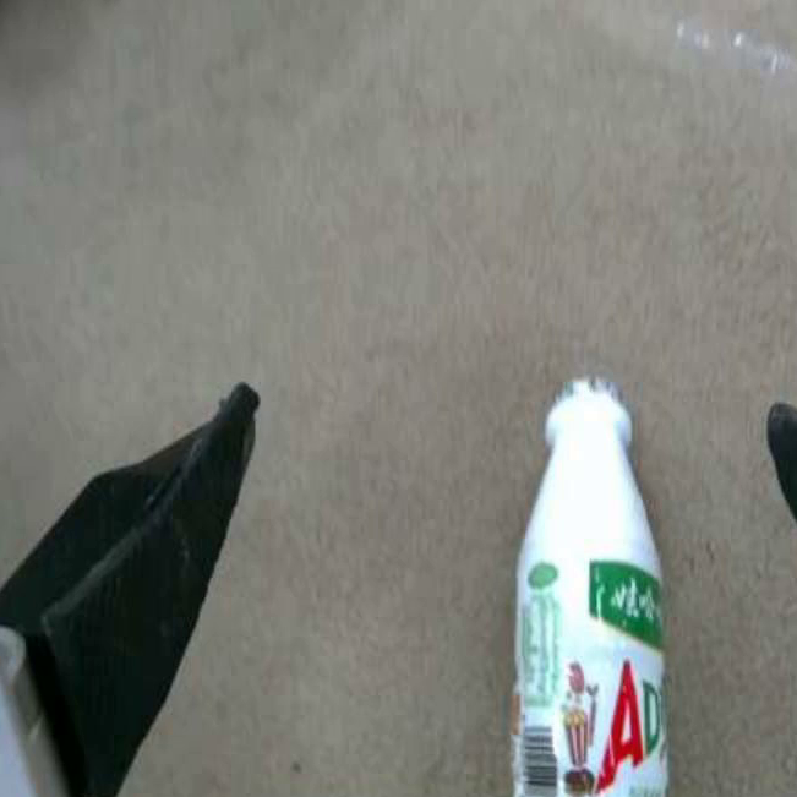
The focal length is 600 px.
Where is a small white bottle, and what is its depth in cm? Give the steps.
Pixel: (593, 628)
Opposite edges: (517, 597), (663, 594)
Span in pixels = √((663 - 517)² + (597 - 594)²) = 146 px
Real span ≈ 4.8 cm
Depth = focal length × real span / span in pixels = 600 × 4.8 / 146 = 19.7 cm
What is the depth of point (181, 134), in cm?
33.1
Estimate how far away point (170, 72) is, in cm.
35.1
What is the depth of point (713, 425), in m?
0.24
